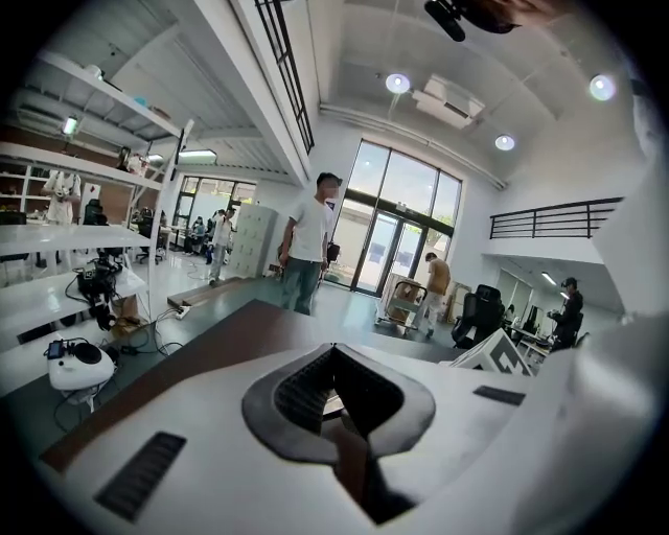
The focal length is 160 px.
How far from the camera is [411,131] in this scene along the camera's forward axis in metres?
3.25

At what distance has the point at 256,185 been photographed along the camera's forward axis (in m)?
3.91

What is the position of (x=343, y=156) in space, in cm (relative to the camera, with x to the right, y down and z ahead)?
(31.4, -303.9, 384.6)

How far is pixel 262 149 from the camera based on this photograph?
2.66 metres

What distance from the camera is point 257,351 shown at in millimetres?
310

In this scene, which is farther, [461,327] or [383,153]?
[383,153]

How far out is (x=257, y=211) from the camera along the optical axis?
355.8 cm

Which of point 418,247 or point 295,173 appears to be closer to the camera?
point 295,173

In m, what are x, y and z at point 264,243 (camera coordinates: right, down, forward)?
(-1.684, -0.561, 3.789)

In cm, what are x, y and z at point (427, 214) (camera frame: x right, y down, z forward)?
(286.6, -156.0, 424.3)

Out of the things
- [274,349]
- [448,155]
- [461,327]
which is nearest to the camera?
[274,349]

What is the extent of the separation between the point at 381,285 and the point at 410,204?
2.58 metres

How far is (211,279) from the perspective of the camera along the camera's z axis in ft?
8.63

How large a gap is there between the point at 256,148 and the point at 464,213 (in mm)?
5825

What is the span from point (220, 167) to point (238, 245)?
265.1cm

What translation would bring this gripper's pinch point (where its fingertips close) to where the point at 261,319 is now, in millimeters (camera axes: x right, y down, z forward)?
(-216, 104, 325)

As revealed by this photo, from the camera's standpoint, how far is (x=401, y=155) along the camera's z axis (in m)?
4.05

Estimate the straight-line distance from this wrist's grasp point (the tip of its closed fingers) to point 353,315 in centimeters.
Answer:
291.0

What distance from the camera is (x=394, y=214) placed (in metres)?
4.26

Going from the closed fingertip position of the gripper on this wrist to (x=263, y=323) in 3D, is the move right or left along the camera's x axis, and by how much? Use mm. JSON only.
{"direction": "left", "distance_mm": 203}

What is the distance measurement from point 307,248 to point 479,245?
5496 mm

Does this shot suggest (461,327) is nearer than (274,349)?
No

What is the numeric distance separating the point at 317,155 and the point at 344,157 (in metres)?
0.75

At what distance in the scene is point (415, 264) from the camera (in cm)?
442.3

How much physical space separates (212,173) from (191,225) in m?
1.81

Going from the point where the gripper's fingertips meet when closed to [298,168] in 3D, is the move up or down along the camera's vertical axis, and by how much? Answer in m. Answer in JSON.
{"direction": "up", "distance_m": 2.156}

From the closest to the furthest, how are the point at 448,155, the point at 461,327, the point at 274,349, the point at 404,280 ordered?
1. the point at 274,349
2. the point at 461,327
3. the point at 404,280
4. the point at 448,155
